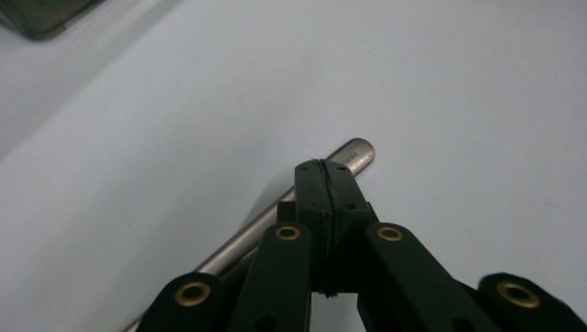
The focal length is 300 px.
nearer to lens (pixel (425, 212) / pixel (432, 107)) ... pixel (425, 212)
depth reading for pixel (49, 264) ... 100mm
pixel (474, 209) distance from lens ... 124mm
